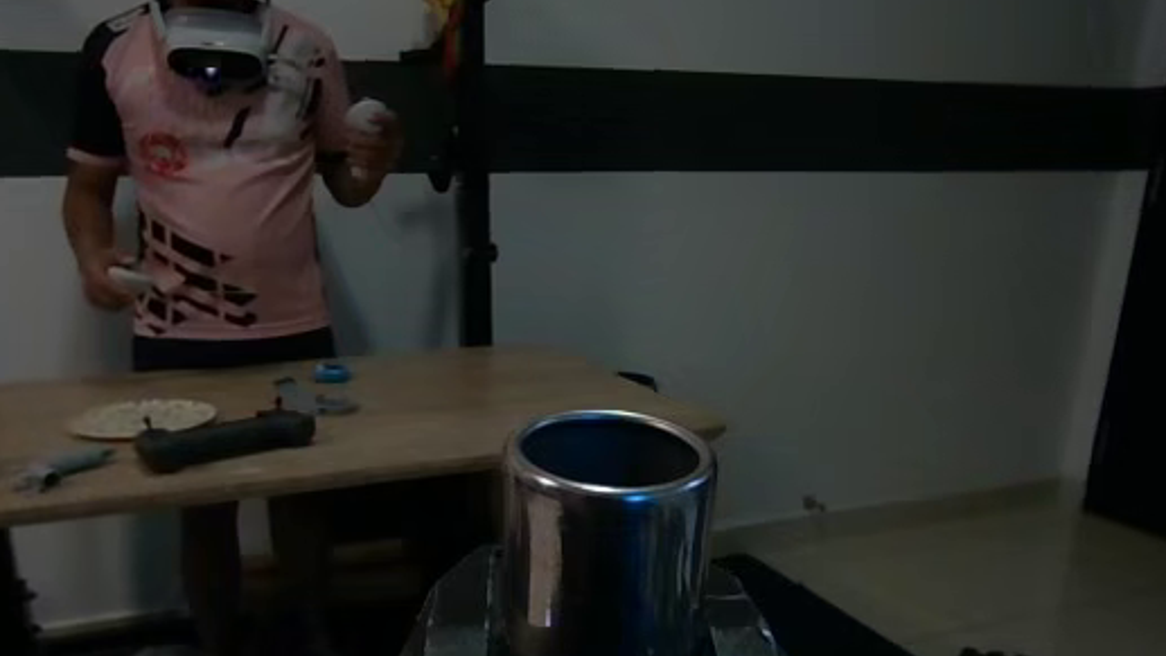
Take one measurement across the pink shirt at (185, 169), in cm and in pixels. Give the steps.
True size ≈ 34.1 cm
Edge pixels: (70, 160), (313, 180)
Apparent size = √((313 − 70)² + (180 − 160)²) = 244 px
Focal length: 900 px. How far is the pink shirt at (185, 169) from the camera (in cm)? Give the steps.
Depth = focal length × true size / apparent size = 900 × 34.1 / 244 = 125.8 cm
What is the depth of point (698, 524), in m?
0.07
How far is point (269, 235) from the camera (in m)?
1.26
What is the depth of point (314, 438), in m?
0.98
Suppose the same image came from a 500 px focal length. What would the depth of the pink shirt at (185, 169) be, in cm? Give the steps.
Depth = focal length × true size / apparent size = 500 × 34.1 / 244 = 69.9 cm
